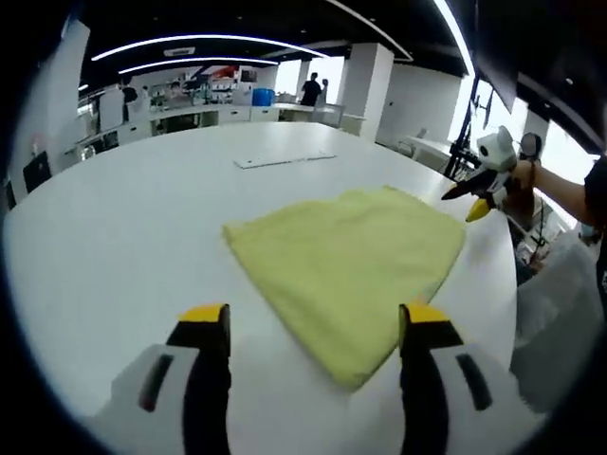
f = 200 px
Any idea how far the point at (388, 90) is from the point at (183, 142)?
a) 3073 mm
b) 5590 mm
b) 5590 mm
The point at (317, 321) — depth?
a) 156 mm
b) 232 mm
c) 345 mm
a) 156 mm
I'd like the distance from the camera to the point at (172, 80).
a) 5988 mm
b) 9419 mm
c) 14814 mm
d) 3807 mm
d) 3807 mm
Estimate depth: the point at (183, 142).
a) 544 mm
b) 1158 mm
a) 544 mm
